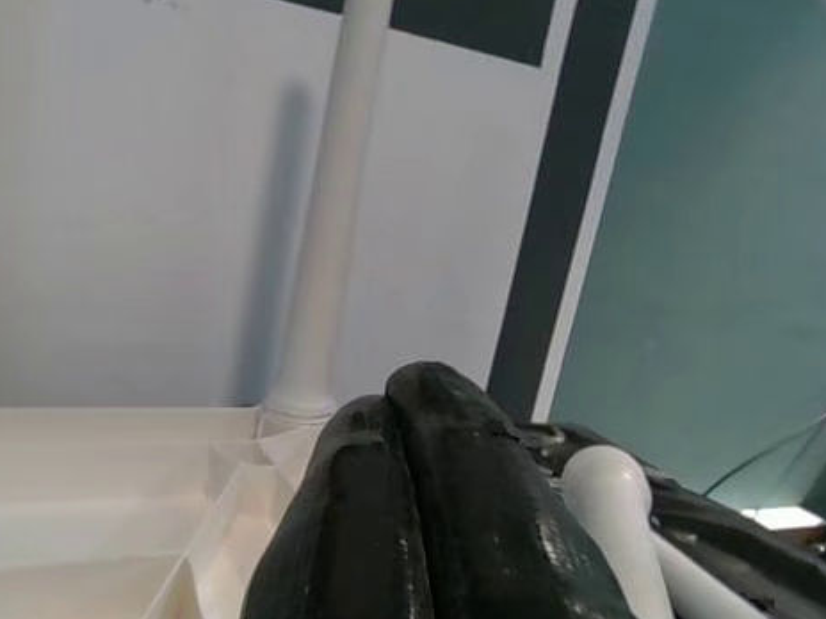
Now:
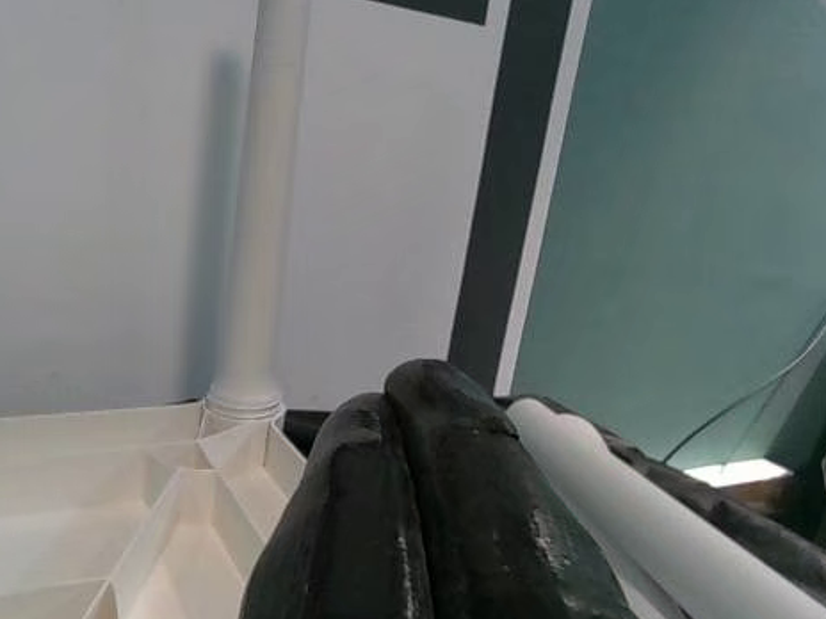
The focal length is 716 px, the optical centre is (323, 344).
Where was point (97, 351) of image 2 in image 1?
[160, 354]
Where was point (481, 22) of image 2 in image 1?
[537, 64]
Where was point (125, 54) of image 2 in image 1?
[207, 81]
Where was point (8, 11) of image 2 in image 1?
[106, 39]
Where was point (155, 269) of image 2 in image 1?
[220, 281]
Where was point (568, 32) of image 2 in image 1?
[620, 77]
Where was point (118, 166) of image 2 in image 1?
[193, 183]
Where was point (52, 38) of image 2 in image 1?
[143, 64]
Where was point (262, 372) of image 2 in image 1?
[322, 379]
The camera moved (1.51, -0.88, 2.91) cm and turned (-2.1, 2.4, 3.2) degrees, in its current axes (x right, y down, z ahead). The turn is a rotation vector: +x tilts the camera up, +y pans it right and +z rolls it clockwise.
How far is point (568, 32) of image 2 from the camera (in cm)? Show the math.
Match in image 1: (620, 77)
Lens distortion: small
With the camera's turn undone = (620, 77) rotated by (2.1, -2.4, -3.2) degrees = (574, 36)
Shift in x = 574 - 568 = 6 px, too small to triangulate
Depth ≈ 59.1 cm
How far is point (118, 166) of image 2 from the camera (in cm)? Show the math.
Match in image 1: (193, 183)
Lens distortion: small
With the camera's turn undone = (193, 183) rotated by (2.1, -2.4, -3.2) degrees = (151, 162)
Shift in x = 151 - 118 = 33 px
Pixels from centre = 151 - 323 = -172 px
Depth = (focal length · move right - pixels from centre · move ahead) / shift = (716 · 1.51 - (-172) · 2.91) / 33 = (1081.16 - (-500.52)) / 33 = 1581.68 / 33 = 47.9 cm
